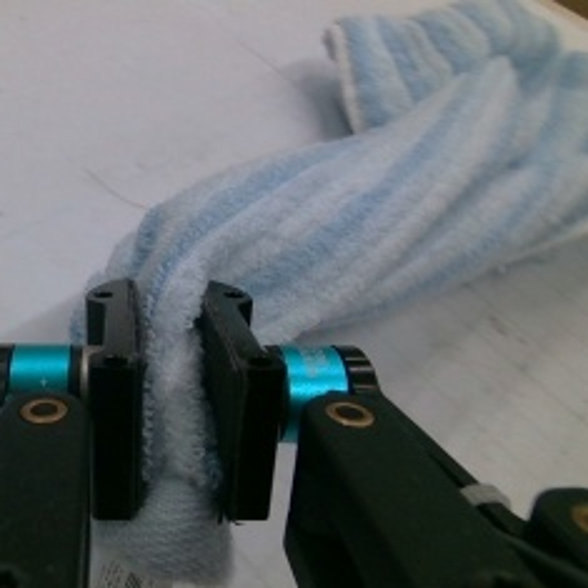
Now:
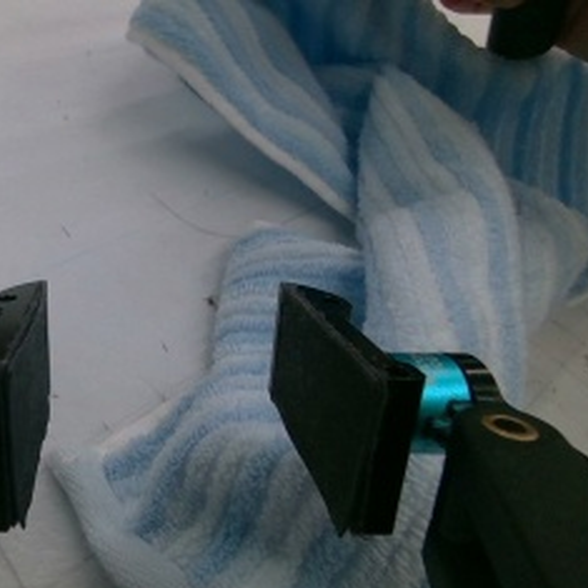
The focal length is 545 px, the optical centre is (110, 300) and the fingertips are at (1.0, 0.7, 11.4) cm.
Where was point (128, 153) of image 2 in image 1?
[62, 127]
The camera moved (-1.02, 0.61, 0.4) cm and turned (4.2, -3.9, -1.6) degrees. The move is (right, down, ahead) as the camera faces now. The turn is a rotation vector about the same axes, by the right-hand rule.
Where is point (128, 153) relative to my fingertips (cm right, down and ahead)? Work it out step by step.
Match in image 1: (62, 127)
Lens distortion: small
Corrected for the turn = (62, 127) rotated by (-4.2, 3.9, 1.6) degrees = (104, 170)
Shift in x = 104 - 128 = -24 px
Pixels from centre = 104 - 110 = -6 px
Depth = (focal length * move right - pixels from centre * move ahead) / shift = (545 * (-1.02) - (-6) * 0.4) / (-24) = (-555.9 - (-2.4)) / (-24) = -553.5 / (-24) = 23.1 cm
Right of the camera = (x - centre x) * depth / focal length = (128 - 110) * 23.1 / 545 = 0.8 cm
Down from the camera = (y - centre y) * depth / focal length = (153 - 300) * 23.1 / 545 = -6.2 cm
Offset = (right, down, depth) - fingertips = (0.8, -6.2, 23.1) - (1.0, 0.7, 11.4) = (-0.2, -6.9, 11.7) cm
Is that point where the fingertips would close? no
